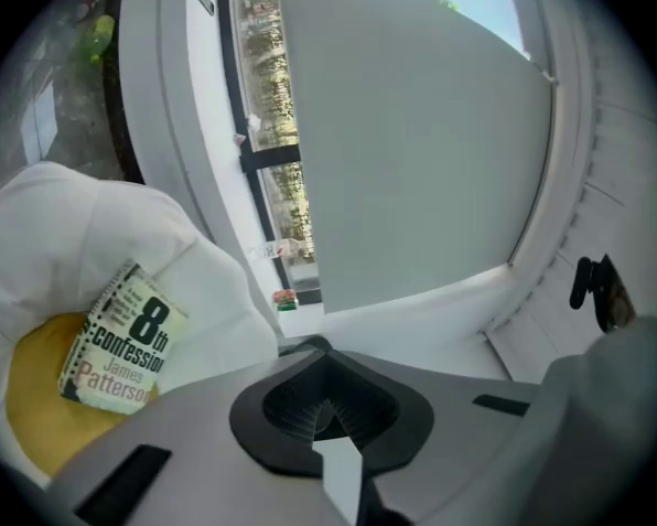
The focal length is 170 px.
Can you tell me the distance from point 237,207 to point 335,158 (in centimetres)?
41.8

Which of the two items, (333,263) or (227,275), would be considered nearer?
(227,275)

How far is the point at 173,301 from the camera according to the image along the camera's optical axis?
0.284 m

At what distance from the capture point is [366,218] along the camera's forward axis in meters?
0.746

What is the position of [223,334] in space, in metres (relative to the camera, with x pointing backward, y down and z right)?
(-0.403, 0.203, -0.298)

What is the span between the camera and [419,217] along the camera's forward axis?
78.8cm

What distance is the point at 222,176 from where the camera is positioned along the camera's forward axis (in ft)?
1.496

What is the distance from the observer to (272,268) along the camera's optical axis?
94.3 cm

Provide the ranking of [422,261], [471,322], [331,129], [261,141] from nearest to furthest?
[331,129] → [261,141] → [422,261] → [471,322]

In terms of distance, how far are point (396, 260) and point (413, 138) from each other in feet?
2.065

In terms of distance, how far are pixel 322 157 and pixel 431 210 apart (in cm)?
60.8

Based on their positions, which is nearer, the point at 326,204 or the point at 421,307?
the point at 326,204

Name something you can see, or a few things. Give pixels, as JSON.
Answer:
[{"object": "book", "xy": [122, 337]}]

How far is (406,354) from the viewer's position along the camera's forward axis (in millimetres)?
1489

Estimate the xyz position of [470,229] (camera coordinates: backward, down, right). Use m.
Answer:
(-0.888, -0.220, 0.923)

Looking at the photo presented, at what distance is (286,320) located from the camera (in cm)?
102.4

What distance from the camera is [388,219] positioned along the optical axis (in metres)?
0.770

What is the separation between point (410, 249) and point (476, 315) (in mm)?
1270
